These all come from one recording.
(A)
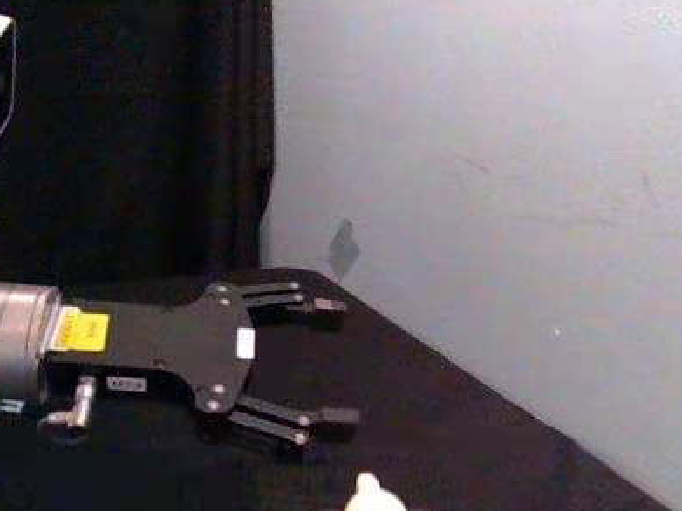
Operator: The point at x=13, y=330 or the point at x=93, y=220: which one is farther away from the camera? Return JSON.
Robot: {"estimate": "point at x=93, y=220"}
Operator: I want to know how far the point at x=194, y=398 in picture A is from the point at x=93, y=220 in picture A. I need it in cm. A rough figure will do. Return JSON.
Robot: {"estimate_cm": 66}
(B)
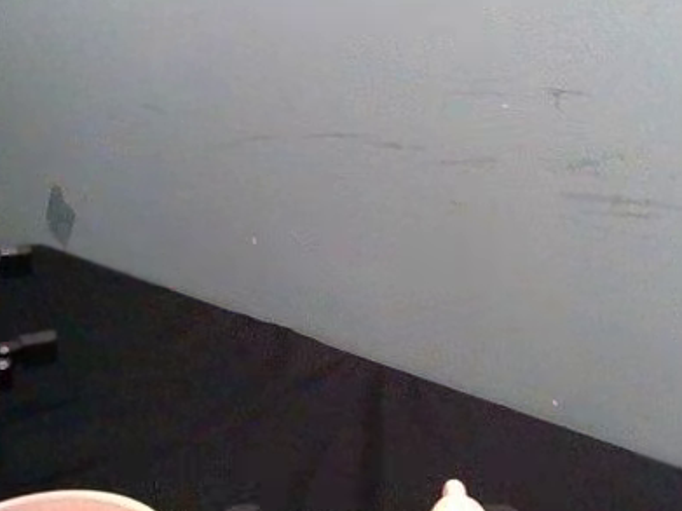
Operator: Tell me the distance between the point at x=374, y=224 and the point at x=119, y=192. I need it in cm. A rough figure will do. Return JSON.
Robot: {"estimate_cm": 33}
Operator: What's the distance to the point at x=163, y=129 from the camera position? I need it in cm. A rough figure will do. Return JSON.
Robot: {"estimate_cm": 65}
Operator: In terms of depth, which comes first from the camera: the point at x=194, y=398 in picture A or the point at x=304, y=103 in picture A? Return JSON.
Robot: {"estimate": "point at x=194, y=398 in picture A"}
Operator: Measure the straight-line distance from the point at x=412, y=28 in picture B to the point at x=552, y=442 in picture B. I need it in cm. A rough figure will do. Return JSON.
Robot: {"estimate_cm": 28}
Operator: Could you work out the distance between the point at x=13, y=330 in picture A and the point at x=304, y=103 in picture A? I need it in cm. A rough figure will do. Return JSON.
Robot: {"estimate_cm": 61}
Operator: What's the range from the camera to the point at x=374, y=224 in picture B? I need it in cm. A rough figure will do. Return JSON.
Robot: {"estimate_cm": 53}
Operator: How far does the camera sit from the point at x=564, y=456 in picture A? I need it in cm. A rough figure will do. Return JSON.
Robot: {"estimate_cm": 50}
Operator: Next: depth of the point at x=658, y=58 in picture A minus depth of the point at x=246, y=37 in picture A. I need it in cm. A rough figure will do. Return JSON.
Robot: {"estimate_cm": -46}
